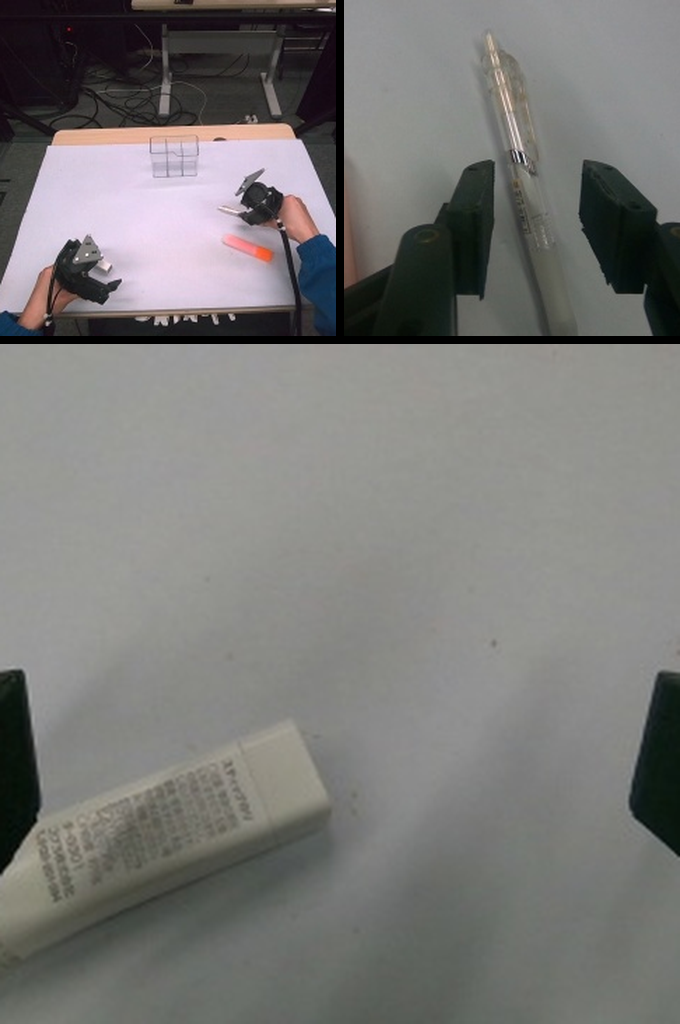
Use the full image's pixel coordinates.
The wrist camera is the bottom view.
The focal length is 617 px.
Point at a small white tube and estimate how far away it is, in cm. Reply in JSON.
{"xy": [156, 846], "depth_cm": 11.2}
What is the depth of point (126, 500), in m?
0.167
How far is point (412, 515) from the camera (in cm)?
16.0
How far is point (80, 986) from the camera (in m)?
0.124
